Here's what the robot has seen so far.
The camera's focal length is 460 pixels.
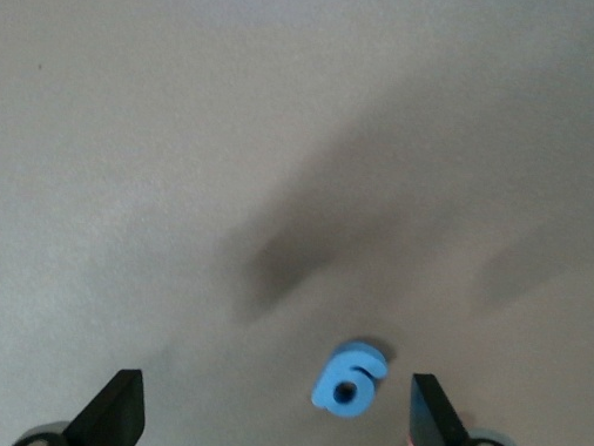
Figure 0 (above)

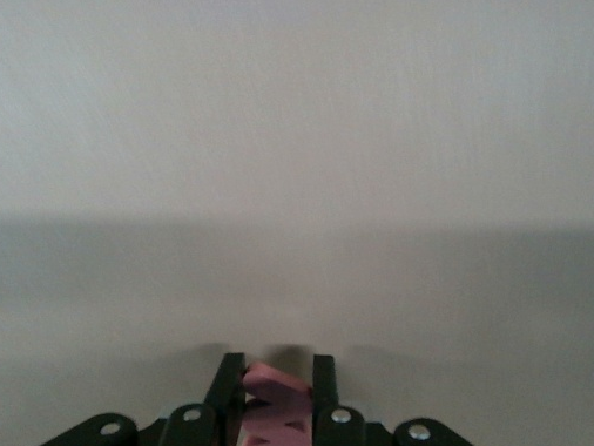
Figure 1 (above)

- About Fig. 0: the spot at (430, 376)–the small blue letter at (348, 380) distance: 5.2 cm
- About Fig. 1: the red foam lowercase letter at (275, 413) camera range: 14.9 cm
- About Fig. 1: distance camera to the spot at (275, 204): 16.6 cm
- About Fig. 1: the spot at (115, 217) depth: 16.7 cm
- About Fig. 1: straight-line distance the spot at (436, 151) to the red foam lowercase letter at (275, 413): 10.7 cm
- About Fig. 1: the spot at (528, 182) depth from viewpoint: 16.5 cm
